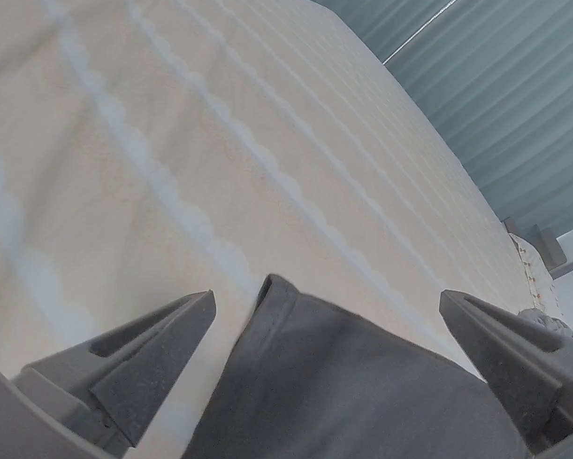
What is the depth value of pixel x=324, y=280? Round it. roughly 18 cm
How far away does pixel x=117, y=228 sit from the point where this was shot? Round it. roughly 11 cm
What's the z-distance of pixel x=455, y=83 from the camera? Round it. roughly 99 cm
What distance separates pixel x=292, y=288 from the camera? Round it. roughly 15 cm
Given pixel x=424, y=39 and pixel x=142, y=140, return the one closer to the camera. pixel x=142, y=140
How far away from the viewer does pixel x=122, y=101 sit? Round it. roughly 13 cm
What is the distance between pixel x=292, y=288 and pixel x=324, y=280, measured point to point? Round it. roughly 3 cm
